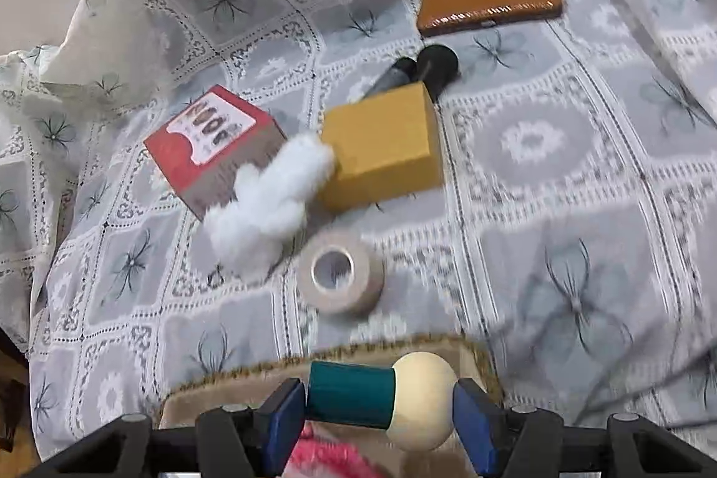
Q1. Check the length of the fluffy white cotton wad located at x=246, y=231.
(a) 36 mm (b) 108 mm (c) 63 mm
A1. (b)

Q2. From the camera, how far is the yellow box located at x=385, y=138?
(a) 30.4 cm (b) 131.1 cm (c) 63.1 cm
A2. (a)

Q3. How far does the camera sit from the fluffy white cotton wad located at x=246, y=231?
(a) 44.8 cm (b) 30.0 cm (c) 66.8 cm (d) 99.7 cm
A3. (b)

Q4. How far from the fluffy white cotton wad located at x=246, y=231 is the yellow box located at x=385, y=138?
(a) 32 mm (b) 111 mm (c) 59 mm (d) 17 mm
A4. (b)

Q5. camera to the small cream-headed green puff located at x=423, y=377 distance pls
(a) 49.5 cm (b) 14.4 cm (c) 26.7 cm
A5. (b)

